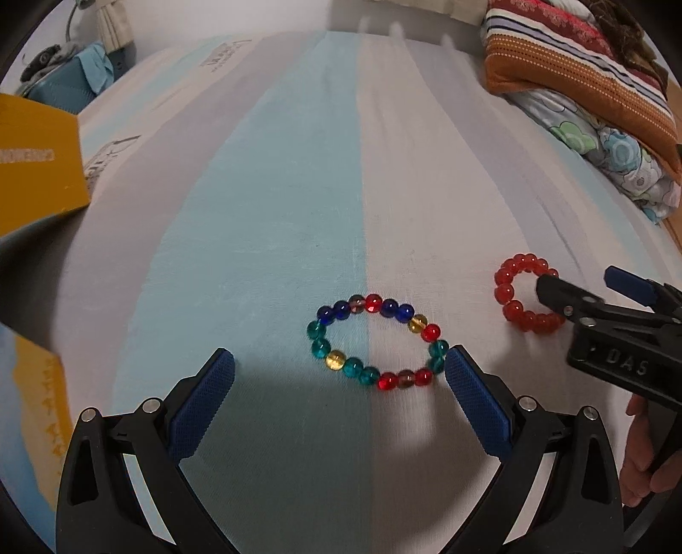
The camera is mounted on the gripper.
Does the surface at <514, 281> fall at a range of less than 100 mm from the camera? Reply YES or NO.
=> NO.
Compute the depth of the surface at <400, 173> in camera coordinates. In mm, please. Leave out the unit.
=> 225
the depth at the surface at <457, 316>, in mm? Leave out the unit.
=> 152
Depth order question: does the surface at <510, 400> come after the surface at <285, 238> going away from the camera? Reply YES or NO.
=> NO.
